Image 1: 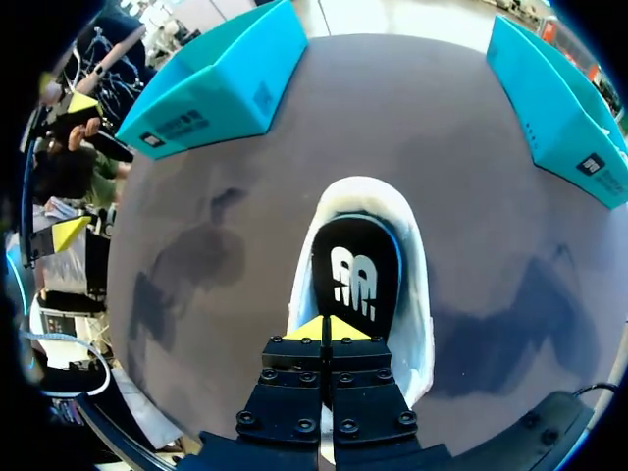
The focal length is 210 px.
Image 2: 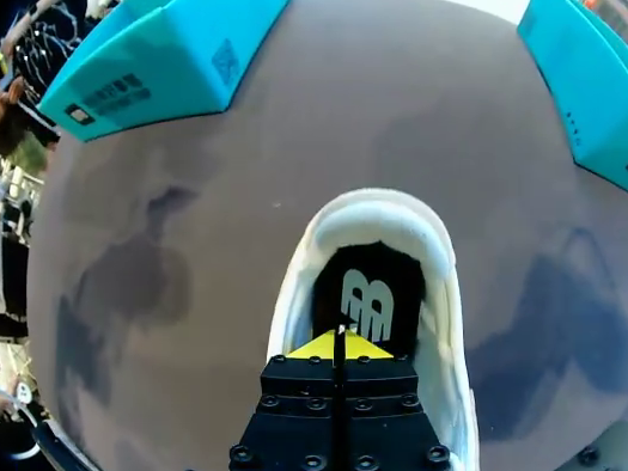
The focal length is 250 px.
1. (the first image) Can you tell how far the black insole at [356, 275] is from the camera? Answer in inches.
Around 4.9 in.
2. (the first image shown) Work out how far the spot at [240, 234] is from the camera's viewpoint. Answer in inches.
That's 9.8 in.
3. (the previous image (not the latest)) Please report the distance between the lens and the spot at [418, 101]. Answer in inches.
The spot at [418, 101] sits about 8.9 in away.
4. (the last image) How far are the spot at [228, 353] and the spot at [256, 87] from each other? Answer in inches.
Estimated: 10.4 in.
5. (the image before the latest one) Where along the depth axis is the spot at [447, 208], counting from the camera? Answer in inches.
I'd say 7.8 in.
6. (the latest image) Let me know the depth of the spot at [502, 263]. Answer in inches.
Roughly 6.5 in from the viewpoint.
